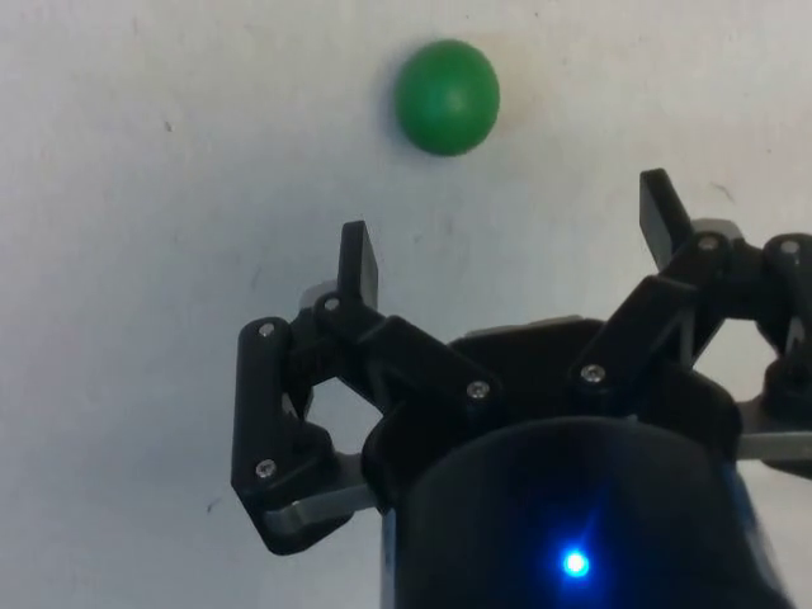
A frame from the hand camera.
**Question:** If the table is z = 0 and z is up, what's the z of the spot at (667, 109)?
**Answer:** 0.0 centimetres

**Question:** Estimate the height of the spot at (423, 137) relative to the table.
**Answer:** 3.6 centimetres

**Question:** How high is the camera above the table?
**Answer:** 32.3 centimetres

